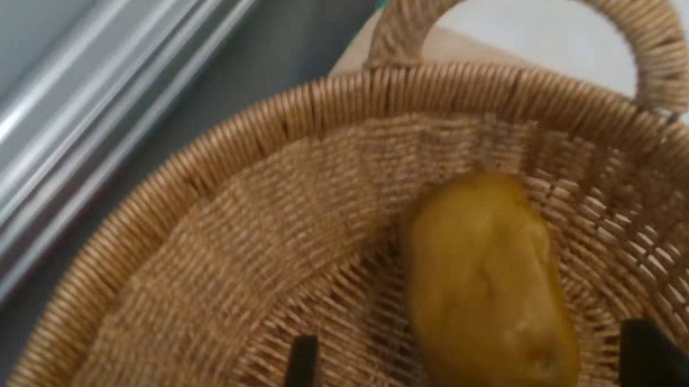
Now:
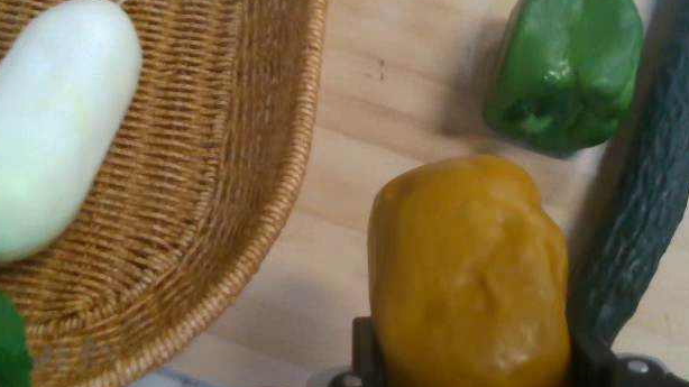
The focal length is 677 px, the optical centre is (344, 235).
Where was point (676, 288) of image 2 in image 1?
out of view
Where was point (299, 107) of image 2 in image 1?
out of view
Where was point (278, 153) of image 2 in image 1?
out of view
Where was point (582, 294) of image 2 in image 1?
out of view
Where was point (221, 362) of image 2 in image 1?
out of view
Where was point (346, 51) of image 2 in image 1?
out of view
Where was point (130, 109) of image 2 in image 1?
out of view
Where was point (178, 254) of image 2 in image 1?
out of view
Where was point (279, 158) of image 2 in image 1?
out of view
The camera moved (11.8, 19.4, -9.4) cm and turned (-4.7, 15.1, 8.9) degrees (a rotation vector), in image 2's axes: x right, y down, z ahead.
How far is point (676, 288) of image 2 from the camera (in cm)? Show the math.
Same point in image 1: out of view, so can't triangulate
Depth by eye: about 34.3 cm
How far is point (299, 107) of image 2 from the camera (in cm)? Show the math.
Same point in image 1: out of view, so can't triangulate
Depth by eye: about 27.8 cm
